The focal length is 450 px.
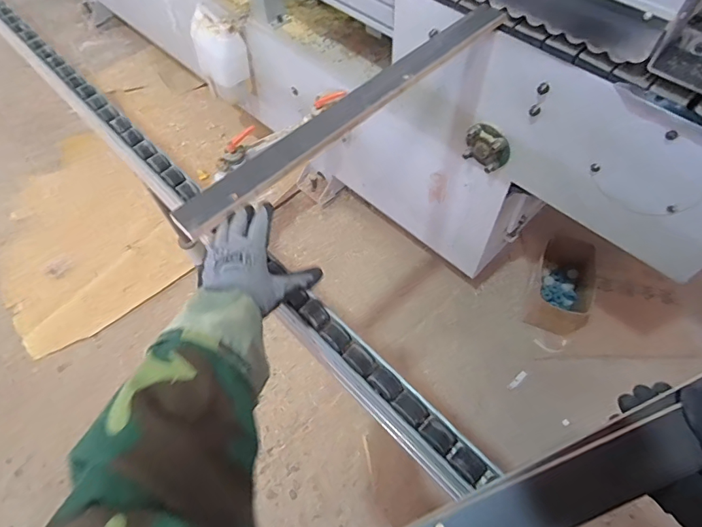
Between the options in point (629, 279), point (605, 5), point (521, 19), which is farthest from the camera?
point (629, 279)

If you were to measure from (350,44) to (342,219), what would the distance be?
639mm

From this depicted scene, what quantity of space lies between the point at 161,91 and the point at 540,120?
6.117 feet

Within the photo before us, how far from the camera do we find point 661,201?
2.649ft

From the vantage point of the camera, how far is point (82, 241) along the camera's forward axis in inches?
67.71

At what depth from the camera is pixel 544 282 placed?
151.8 cm

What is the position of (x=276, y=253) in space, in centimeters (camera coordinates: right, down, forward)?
(-27.6, -3.8, 167.3)

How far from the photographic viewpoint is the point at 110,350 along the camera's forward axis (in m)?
1.465

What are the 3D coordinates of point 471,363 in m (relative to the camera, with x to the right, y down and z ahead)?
(0.390, 0.325, 1.455)

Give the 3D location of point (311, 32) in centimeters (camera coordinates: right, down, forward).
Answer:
(-12.1, -70.8, 137.8)

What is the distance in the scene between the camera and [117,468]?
287 millimetres

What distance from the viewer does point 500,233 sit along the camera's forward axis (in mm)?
1374

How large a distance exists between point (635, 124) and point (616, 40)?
140 millimetres

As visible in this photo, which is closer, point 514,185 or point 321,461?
point 514,185

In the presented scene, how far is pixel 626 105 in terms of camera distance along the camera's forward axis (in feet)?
2.443

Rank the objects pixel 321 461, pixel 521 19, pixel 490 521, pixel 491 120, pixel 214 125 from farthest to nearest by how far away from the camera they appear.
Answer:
pixel 214 125
pixel 321 461
pixel 491 120
pixel 521 19
pixel 490 521

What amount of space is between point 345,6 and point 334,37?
29.0 centimetres

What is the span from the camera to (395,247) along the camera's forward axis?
5.802ft

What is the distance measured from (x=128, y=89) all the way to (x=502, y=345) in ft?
6.772

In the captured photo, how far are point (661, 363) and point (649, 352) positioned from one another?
0.045 meters

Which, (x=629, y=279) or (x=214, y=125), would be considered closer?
(x=629, y=279)

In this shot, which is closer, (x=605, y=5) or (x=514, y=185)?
(x=605, y=5)

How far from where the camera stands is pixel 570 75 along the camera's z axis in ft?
2.578
